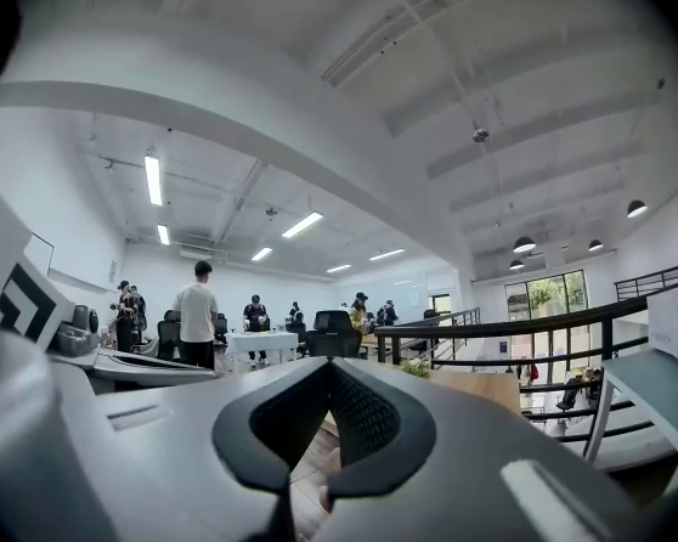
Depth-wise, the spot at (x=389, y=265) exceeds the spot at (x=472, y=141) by 3.8 meters.
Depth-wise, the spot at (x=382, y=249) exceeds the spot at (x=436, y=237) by 3.4 meters.
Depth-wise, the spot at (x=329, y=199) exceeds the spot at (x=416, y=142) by 1.4 meters.
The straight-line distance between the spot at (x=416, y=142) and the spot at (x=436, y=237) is 1.7 meters.
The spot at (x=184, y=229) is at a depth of 4.2 meters.
